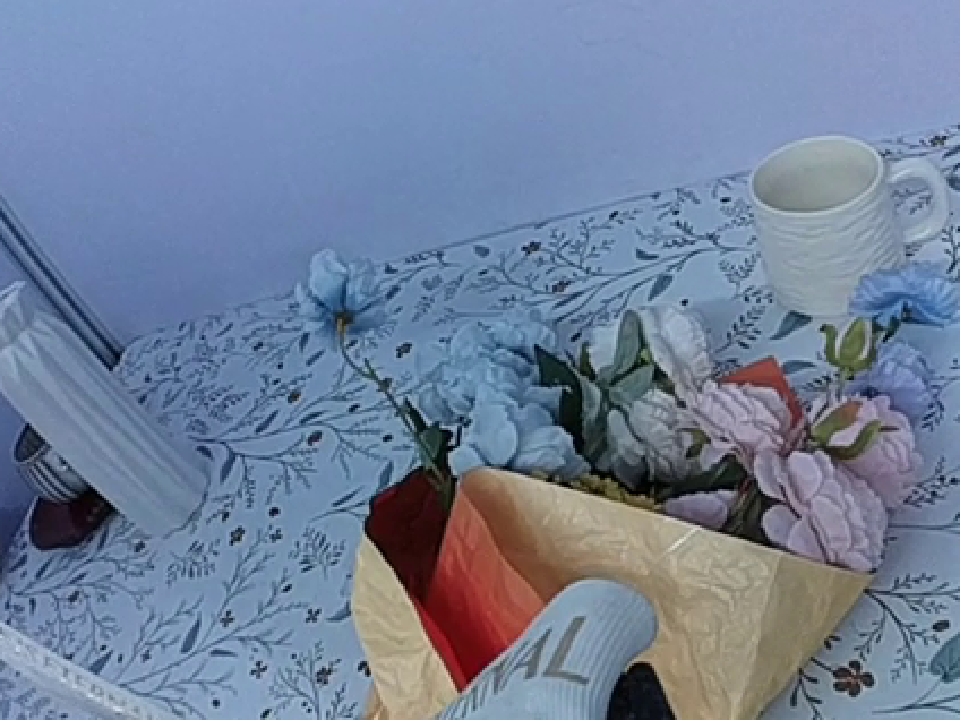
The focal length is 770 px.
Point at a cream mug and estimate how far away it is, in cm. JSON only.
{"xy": [829, 229], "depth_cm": 45.0}
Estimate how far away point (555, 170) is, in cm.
68.3
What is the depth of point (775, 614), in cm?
28.4
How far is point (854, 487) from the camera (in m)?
0.307
